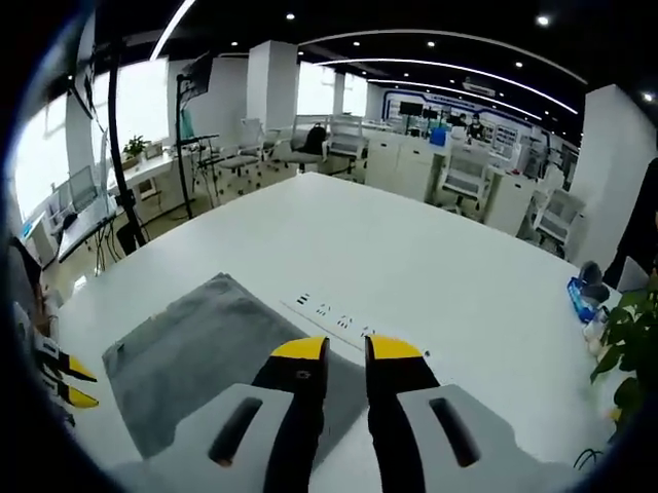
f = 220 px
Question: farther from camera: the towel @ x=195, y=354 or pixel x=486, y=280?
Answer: Pixel x=486, y=280

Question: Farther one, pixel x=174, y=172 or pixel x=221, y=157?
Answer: Pixel x=221, y=157

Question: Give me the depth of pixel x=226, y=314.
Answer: Around 0.32 m

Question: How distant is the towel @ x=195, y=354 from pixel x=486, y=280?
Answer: Around 0.60 m

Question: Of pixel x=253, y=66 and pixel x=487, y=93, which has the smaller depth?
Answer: Pixel x=253, y=66

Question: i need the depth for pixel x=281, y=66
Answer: Around 3.12 m

